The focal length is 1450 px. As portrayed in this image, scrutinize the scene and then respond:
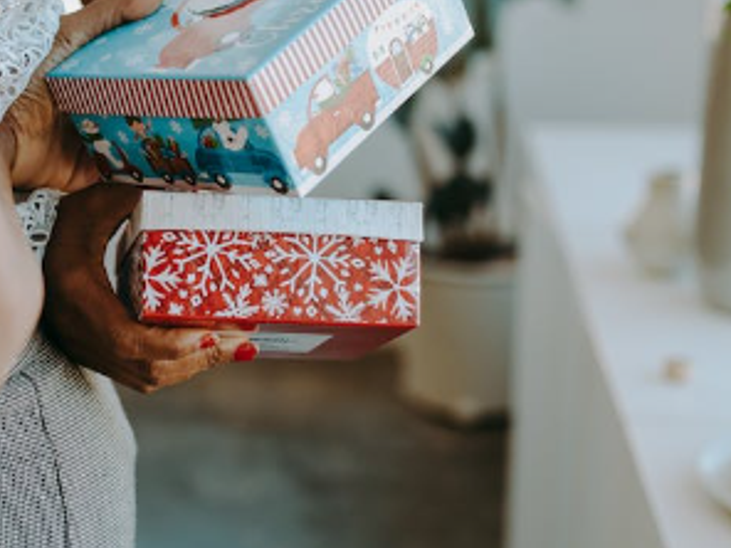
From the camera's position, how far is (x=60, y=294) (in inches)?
29.6

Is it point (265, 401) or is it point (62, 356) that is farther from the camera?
point (265, 401)

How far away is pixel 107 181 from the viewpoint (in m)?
0.78

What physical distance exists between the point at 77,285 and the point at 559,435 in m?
1.23

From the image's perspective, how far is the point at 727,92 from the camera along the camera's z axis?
5.08 feet

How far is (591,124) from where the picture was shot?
3.74 meters

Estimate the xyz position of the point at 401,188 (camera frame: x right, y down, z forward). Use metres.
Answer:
(0.09, -0.23, 3.87)

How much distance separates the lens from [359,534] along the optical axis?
9.15 feet

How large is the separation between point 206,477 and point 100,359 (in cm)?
231

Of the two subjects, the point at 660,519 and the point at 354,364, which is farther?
the point at 354,364

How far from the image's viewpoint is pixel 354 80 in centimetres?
73

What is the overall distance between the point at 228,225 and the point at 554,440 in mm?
1252

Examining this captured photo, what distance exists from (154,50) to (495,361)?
263cm

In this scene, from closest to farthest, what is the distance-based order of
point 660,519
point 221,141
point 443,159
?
point 221,141
point 660,519
point 443,159

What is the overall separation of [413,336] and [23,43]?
266cm

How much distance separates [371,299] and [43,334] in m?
0.18

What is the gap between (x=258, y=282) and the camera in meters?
0.76

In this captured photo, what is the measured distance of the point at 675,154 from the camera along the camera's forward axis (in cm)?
243

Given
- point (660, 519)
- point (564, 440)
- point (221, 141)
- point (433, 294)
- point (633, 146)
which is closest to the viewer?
point (221, 141)

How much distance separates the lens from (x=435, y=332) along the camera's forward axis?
3.28 metres

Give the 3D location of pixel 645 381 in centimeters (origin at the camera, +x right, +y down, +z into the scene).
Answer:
(26, 10, 144)

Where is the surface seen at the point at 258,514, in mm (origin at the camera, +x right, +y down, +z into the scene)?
(-210, 467, 2854)

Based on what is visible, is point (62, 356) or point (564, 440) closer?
point (62, 356)
